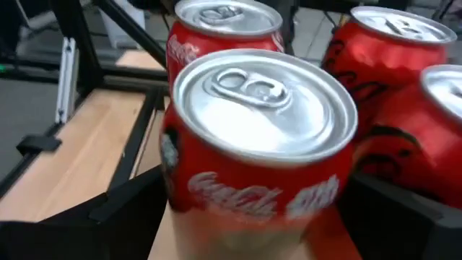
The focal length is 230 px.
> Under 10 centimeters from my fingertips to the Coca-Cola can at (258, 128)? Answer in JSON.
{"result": true}
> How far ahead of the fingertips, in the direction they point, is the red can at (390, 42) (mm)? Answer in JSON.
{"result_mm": 32}
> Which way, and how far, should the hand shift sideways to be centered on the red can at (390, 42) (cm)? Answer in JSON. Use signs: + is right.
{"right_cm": 7.3}
